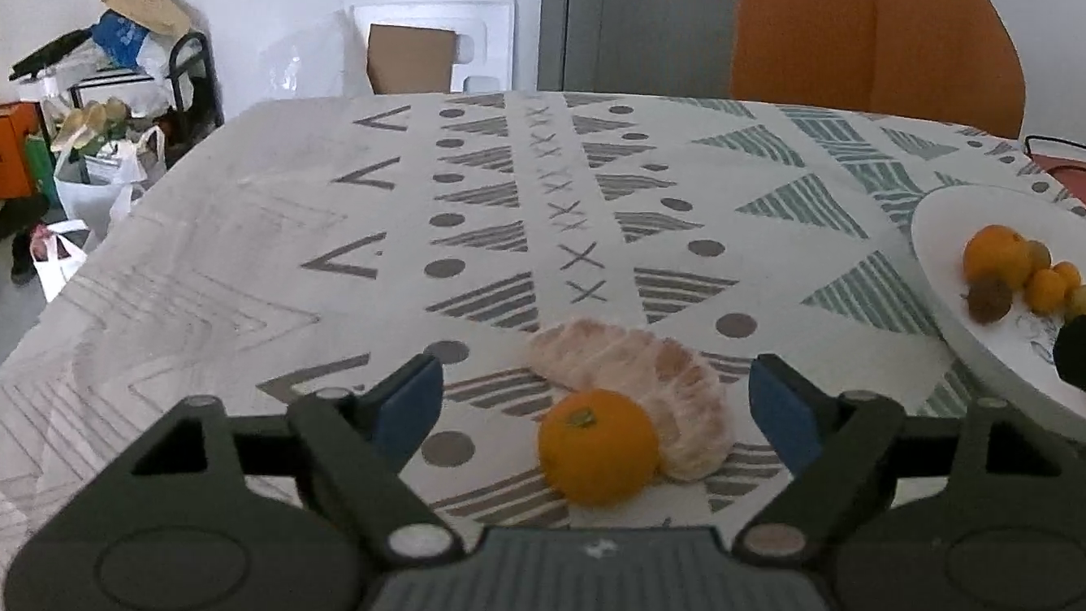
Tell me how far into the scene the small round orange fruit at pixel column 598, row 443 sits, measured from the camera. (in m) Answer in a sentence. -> The camera sees the small round orange fruit at pixel column 598, row 443 at a depth of 0.181 m.
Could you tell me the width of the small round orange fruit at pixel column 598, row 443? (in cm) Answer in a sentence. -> For the small round orange fruit at pixel column 598, row 443, the width is 3.8 cm.
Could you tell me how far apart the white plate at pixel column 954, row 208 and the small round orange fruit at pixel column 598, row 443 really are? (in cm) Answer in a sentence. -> From the white plate at pixel column 954, row 208 to the small round orange fruit at pixel column 598, row 443 it is 26.1 cm.
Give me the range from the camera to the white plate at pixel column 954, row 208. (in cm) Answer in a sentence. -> From the viewpoint of this photo, the white plate at pixel column 954, row 208 is 31.4 cm away.
